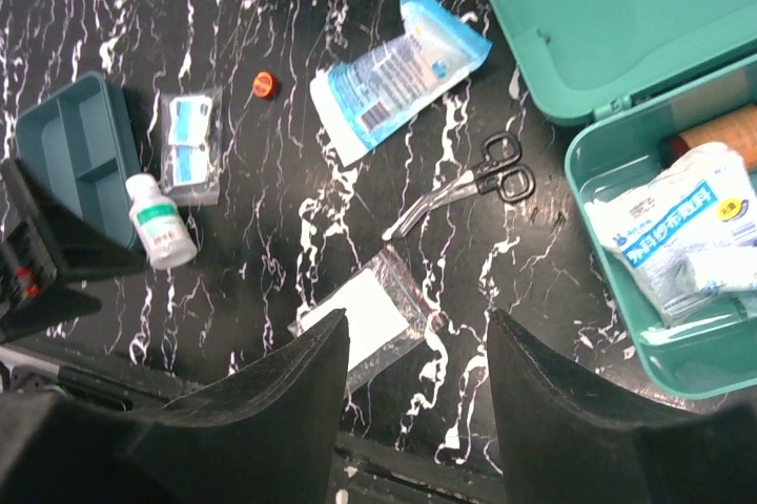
If you set aside whichever of the white gauze packet at (x=692, y=212) and the small blister packet at (x=190, y=110) is farther from the camera, is the small blister packet at (x=190, y=110) what remains? no
If this photo were rotated 180 degrees, which would then sit nearer the bottom edge, the white gauze packet at (x=692, y=212) or the small blister packet at (x=190, y=110)? the small blister packet
If the white gauze packet at (x=692, y=212) is tapped gently on its right side as the camera sees it, so it shifts a bit, are the small blister packet at (x=190, y=110) and the white gauze packet at (x=692, y=212) further apart or closer together afterwards? closer together
Is `depth(the small blister packet at (x=190, y=110)) - depth(the white gauze packet at (x=692, y=212))` negative or positive? positive
Viewed upside down, would the white gauze packet at (x=692, y=212) look lower in the photo than the small blister packet at (x=190, y=110)? no
Which way must the camera pan, left or right, for the small blister packet at (x=190, y=110) to arrive at the middle of the frame? left
